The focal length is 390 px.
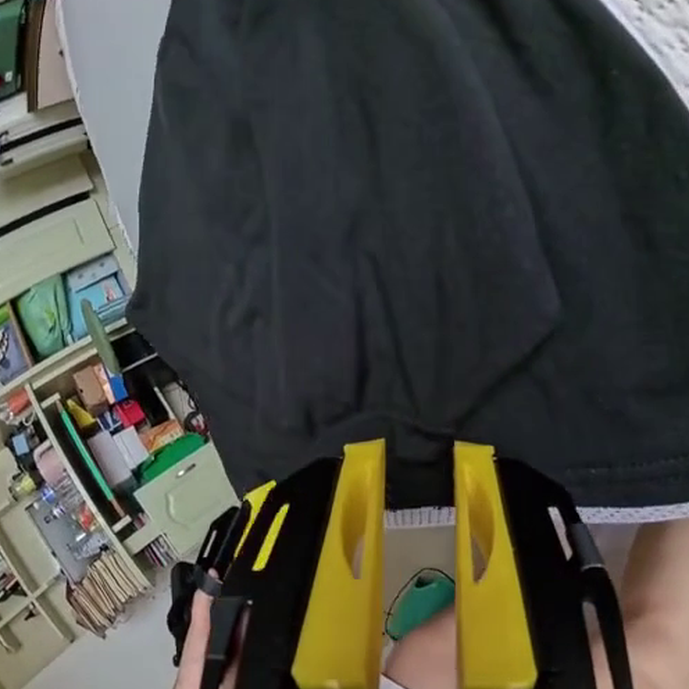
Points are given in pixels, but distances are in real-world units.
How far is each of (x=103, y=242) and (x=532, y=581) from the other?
2833 millimetres

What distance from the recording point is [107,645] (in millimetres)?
1756

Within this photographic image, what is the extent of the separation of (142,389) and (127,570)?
1116mm

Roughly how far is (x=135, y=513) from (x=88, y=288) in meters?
1.37

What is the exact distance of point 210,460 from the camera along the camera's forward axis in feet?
7.08

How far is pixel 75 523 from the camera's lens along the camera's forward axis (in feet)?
6.27

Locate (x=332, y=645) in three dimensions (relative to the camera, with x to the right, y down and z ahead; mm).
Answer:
(-4, 51, 55)

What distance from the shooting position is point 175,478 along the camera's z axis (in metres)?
2.06

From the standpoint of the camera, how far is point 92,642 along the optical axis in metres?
1.72

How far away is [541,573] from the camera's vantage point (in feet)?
0.20

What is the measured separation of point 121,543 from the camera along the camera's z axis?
70.94 inches

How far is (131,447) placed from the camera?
88.11 inches

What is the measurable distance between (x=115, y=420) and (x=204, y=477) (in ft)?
2.42

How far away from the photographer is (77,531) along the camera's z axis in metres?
1.90

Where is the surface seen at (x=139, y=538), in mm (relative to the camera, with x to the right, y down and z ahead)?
(-1190, 969, 1888)

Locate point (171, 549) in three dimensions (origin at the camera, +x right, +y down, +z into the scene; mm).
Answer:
(-1048, 1082, 1973)

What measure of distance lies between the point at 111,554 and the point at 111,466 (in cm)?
54.6
